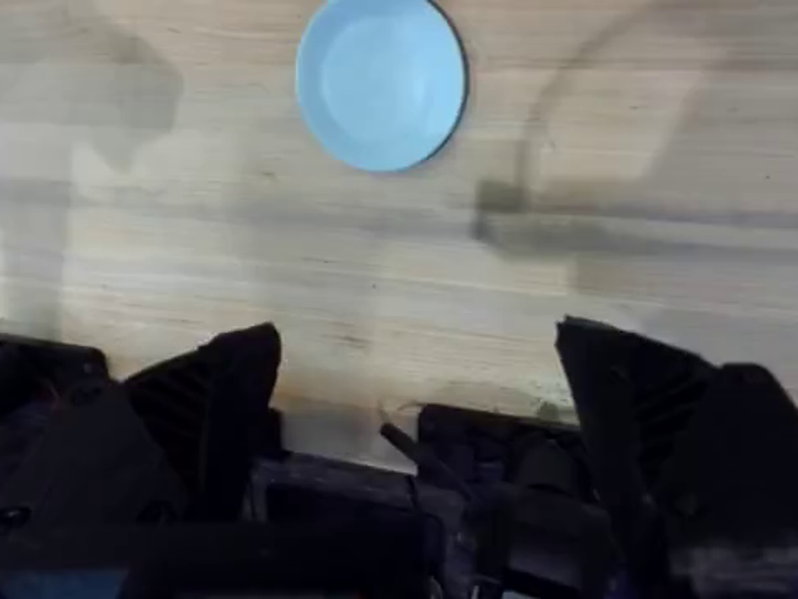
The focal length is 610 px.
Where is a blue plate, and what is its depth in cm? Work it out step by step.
Pixel: (379, 82)
Edges: (295, 86), (467, 86)
Size in pixels = 467 − 295 = 172 px
Actual size ≈ 11.7 cm
Distance = focal length × actual size ÷ size in pixels = 610 × 11.7 ÷ 172 = 41.5 cm
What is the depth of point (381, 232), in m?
0.433
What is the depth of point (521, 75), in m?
0.373
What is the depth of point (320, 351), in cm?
48.1
